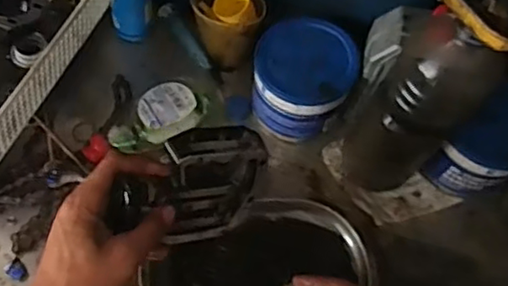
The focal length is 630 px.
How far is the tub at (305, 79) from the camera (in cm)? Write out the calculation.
Opposite edges: (305, 17), (305, 141)
Real size: about 13.4 cm
Apparent size = 141 - 17 = 124 px
Distance = focal length * real size / apparent size = 630 * 13.4 / 124 = 68.1 cm
